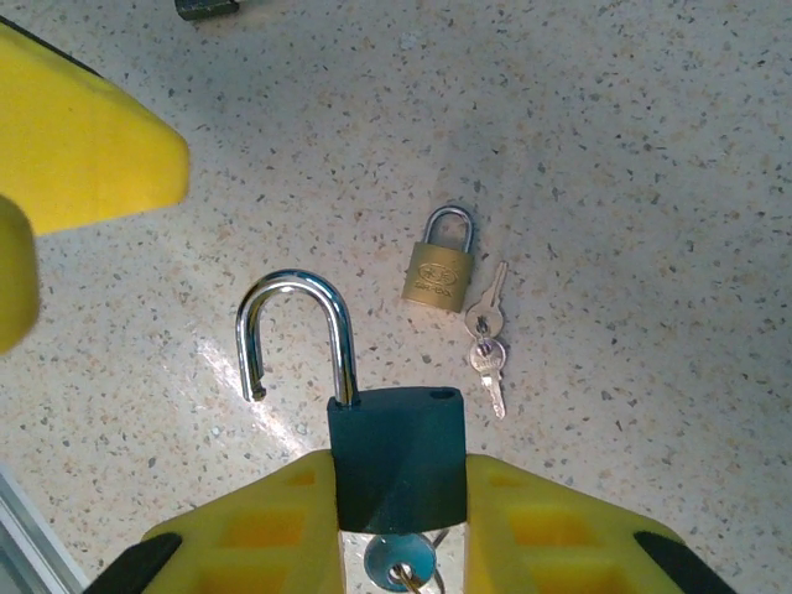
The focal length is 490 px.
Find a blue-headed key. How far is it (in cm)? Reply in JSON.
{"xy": [402, 559], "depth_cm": 9.0}
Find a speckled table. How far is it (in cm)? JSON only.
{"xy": [642, 149], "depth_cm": 18.9}
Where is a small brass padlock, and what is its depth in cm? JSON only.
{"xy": [436, 266], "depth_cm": 19.1}
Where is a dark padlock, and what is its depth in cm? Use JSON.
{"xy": [396, 452], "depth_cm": 8.5}
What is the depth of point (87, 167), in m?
0.11
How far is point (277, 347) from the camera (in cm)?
21.4
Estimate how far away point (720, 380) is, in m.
0.18
